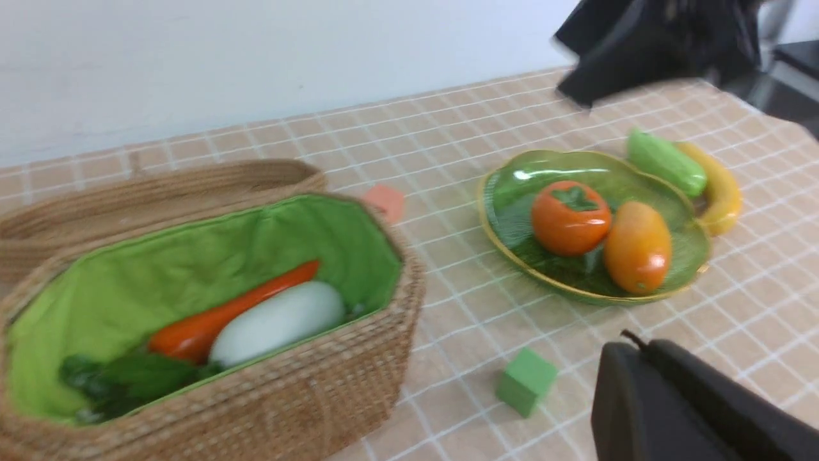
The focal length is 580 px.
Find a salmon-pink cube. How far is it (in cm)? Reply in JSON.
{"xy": [382, 196], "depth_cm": 61.9}
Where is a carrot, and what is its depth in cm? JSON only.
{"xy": [183, 340], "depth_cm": 43.6}
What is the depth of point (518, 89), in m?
0.998
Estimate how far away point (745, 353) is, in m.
0.585
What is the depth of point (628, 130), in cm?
92.3
